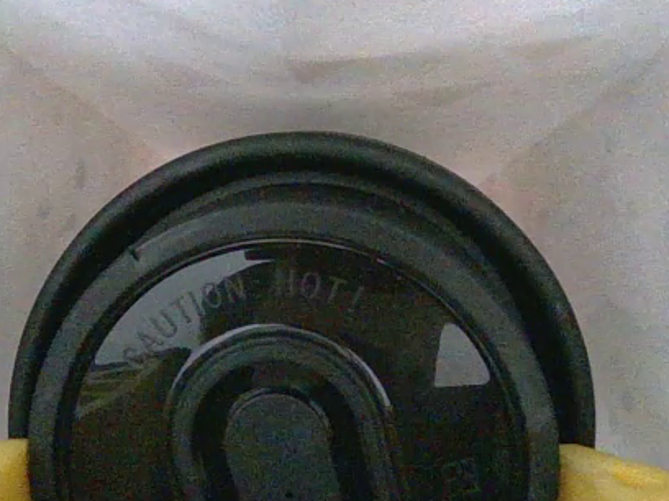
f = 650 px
Input: How far away does the takeout coffee at 294,344 sit from the point where this was shot?
Output: 8.1cm
Input: Can you tell how far the spot at 509,275 is from the camera?
Output: 9.3cm
Input: Is the gap between the camera and the spot at 127,334 smaller than 5cm? (Y/N)
Output: N
Input: I'd like to know the distance between the takeout coffee at 294,344 and the spot at 230,151.
Output: 2.9cm
Input: Estimate the camera's range to the spot at 428,333.
Output: 8.3cm
Input: How far does the spot at 230,151 lie from the point of view of this shot?
Output: 8.9cm
Input: How far away from the viewer does the spot at 532,452 sit?
Output: 8.3cm
Input: camera to the spot at 220,387 distance pls
Output: 8.1cm
